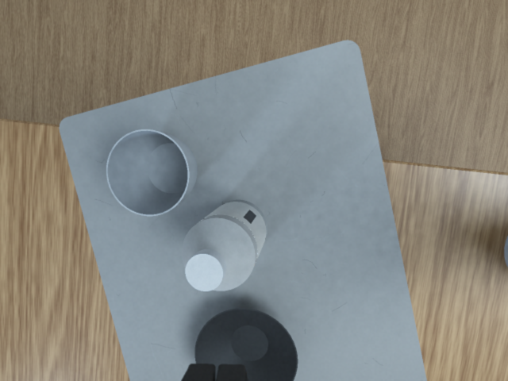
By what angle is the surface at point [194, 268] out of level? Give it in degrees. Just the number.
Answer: 0
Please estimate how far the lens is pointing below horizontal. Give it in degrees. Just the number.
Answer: 79
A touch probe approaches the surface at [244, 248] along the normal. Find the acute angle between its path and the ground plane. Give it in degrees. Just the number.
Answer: 34
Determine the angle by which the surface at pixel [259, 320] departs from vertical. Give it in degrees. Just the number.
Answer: 48
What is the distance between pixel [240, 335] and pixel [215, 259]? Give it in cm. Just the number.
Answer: 20.6
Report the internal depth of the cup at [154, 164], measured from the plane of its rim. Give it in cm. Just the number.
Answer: 6.7
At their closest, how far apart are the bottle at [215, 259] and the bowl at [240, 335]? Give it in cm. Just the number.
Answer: 4.9
